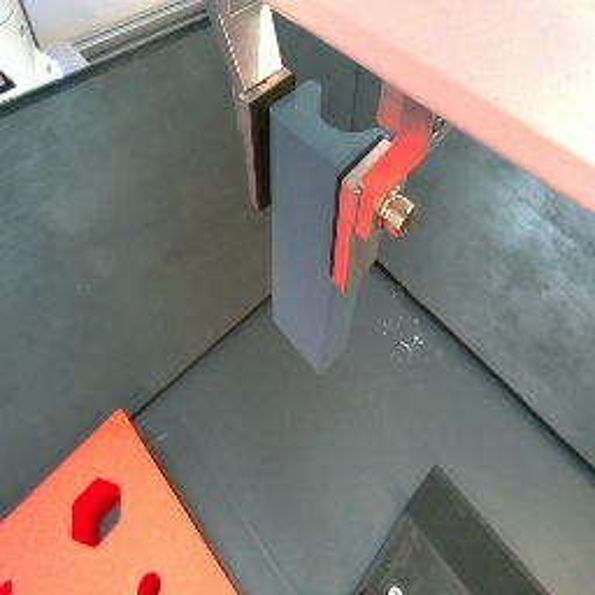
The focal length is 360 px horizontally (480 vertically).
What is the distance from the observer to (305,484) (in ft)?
1.038

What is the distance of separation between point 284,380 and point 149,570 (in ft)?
0.553

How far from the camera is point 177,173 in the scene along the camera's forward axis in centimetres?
33.9

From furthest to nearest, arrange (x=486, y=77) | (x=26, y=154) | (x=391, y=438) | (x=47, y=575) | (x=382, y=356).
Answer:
(x=382, y=356) → (x=391, y=438) → (x=26, y=154) → (x=47, y=575) → (x=486, y=77)

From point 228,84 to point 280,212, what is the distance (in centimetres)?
25.3

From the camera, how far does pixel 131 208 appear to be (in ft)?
1.047

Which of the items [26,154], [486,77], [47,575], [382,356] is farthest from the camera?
[382,356]

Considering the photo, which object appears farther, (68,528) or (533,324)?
(533,324)

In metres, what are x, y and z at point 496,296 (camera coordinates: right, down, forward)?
(0.209, -0.001, 0.365)

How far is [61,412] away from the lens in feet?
0.981

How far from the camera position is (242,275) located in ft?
1.248

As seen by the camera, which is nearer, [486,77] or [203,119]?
[486,77]

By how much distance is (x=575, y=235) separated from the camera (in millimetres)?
336

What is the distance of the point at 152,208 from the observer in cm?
32.8

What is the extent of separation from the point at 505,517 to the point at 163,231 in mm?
358

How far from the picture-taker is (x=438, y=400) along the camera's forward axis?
1.175 ft

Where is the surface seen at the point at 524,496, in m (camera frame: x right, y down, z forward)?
(0.207, 0.133, 0.319)

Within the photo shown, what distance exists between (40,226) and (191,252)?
0.122 metres

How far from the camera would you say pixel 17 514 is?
0.249 metres

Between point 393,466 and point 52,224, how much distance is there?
328mm

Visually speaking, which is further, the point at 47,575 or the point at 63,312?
the point at 63,312

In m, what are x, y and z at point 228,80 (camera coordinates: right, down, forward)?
(-0.062, -0.163, 0.361)

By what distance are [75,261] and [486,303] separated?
387mm
